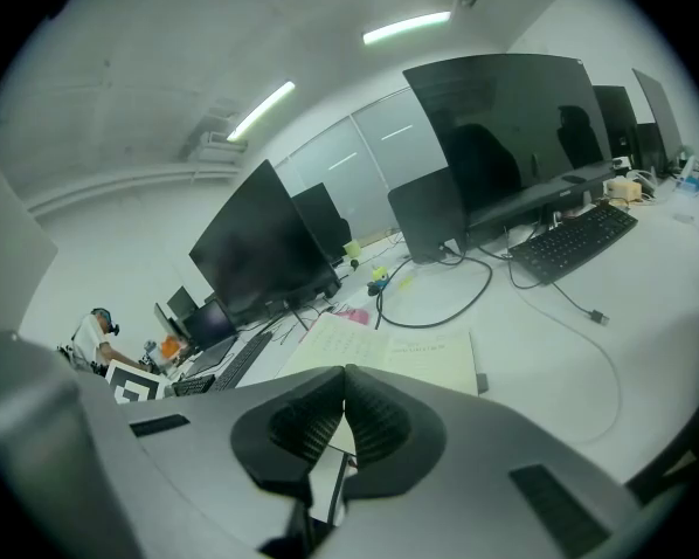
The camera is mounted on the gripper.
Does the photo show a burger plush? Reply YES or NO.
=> NO
Find the notebook. Give the pixel, then the depth in centimetres.
=> 387,350, 32 centimeters
